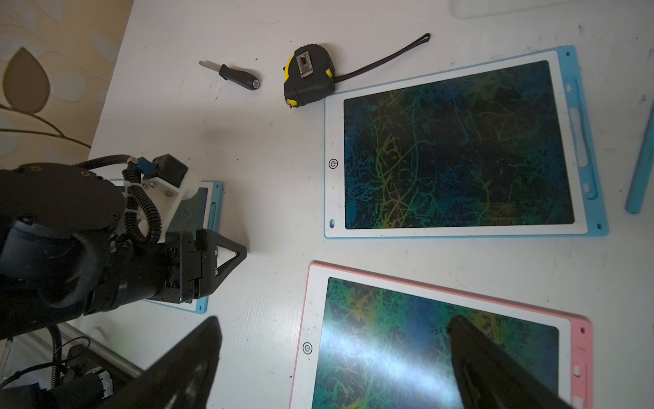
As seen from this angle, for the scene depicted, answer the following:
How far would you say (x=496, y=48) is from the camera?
0.27 metres

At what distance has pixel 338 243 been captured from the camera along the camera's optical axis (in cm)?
29.1

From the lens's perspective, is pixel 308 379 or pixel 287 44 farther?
pixel 287 44

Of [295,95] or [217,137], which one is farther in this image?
[217,137]

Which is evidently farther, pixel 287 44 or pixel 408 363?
pixel 287 44

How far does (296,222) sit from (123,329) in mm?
347

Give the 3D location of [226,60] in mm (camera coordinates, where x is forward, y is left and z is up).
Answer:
(401, 181, 232)

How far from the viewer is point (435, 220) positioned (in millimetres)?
258

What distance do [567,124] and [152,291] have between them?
45.9 centimetres

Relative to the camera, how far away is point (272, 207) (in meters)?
0.33

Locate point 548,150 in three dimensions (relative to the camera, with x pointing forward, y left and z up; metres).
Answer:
(0.236, -0.227, 0.050)

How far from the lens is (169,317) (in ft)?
1.16

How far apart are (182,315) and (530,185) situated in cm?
47.8

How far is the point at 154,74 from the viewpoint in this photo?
1.494 ft

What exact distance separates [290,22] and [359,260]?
364mm

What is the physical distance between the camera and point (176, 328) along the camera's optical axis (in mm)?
345

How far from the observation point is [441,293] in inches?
9.67

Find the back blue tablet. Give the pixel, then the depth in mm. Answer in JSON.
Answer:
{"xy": [456, 145], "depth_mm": 264}

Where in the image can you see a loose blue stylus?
[641, 155]
